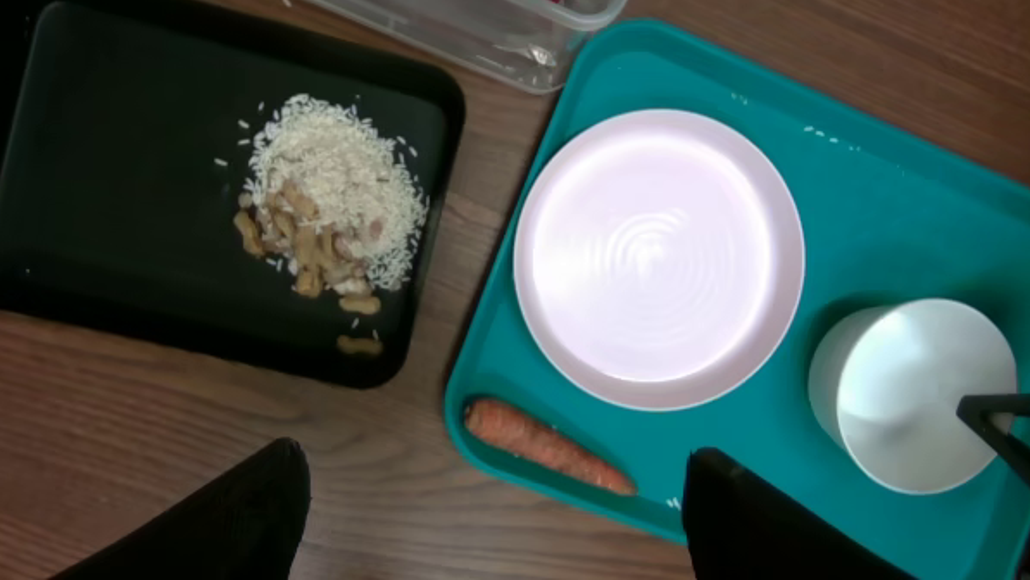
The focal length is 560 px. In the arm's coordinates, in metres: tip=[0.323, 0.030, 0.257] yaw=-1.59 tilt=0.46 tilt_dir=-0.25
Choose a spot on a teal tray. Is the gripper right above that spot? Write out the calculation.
Teal tray: pixel (923, 228)
Going straight down, the gripper lands at: (450, 318)
Gap right in the picture ~ 0.329 m
Gap up in the picture ~ 0.064 m
Picture right, in the arm's axes = (cos(yaw), sin(yaw)) = (cos(-1.59), sin(-1.59)) = (-0.019, -1.000)
Picture up, in the arm's axes = (-sin(yaw), cos(yaw)) = (1.000, -0.019)
Move = gap right * picture right + gap up * picture up = 0.329 * (-0.019, -1.000) + 0.064 * (1.000, -0.019) = (0.058, -0.330) m
Goal = tip + move = (0.323, 0.030) + (0.058, -0.330) = (0.381, -0.300) m
Distance to move = sqrt(0.058**2 + (-0.330)**2) = 0.335 m
Lined up (within 0.02 m)? 0.335 >= 0.02, so no
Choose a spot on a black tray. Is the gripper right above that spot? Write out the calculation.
Black tray: pixel (107, 73)
Going straight down, the gripper lands at: (450, 318)
Gap right in the picture ~ -0.208 m
Gap up in the picture ~ 0.146 m
Picture right, in the arm's axes = (cos(yaw), sin(yaw)) = (cos(-1.59), sin(-1.59)) = (-0.019, -1.000)
Picture up, in the arm's axes = (-sin(yaw), cos(yaw)) = (1.000, -0.019)
Move = gap right * picture right + gap up * picture up = -0.208 * (-0.019, -1.000) + 0.146 * (1.000, -0.019) = (0.150, 0.205) m
Goal = tip + move = (0.323, 0.030) + (0.150, 0.205) = (0.473, 0.235) m
Distance to move = sqrt(0.150**2 + 0.205**2) = 0.254 m
Lined up (within 0.02 m)? 0.254 >= 0.02, so no
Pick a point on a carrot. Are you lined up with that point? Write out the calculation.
Carrot: pixel (499, 423)
Going straight down, the gripper lands at: (450, 318)
Gap right in the picture ~ 0.029 m
Gap up in the picture ~ -0.060 m
Picture right, in the arm's axes = (cos(yaw), sin(yaw)) = (cos(-1.59), sin(-1.59)) = (-0.019, -1.000)
Picture up, in the arm's axes = (-sin(yaw), cos(yaw)) = (1.000, -0.019)
Move = gap right * picture right + gap up * picture up = 0.029 * (-0.019, -1.000) + (-0.060) * (1.000, -0.019) = (-0.061, -0.028) m
Goal = tip + move = (0.323, 0.030) + (-0.061, -0.028) = (0.262, 0.002) m
Distance to move = sqrt((-0.061)**2 + (-0.028)**2) = 0.067 m
Lined up (within 0.02 m)? 0.067 >= 0.02, so no
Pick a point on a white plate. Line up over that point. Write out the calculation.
White plate: pixel (659, 263)
Going straight down, the gripper lands at: (450, 318)
Gap right in the picture ~ 0.136 m
Gap up in the picture ~ 0.037 m
Picture right, in the arm's axes = (cos(yaw), sin(yaw)) = (cos(-1.59), sin(-1.59)) = (-0.019, -1.000)
Picture up, in the arm's axes = (-sin(yaw), cos(yaw)) = (1.000, -0.019)
Move = gap right * picture right + gap up * picture up = 0.136 * (-0.019, -1.000) + 0.037 * (1.000, -0.019) = (0.034, -0.137) m
Goal = tip + move = (0.323, 0.030) + (0.034, -0.137) = (0.357, -0.107) m
Distance to move = sqrt(0.034**2 + (-0.137)**2) = 0.141 m
Lined up before moving (within 0.02 m)? 0.141 >= 0.02, so no
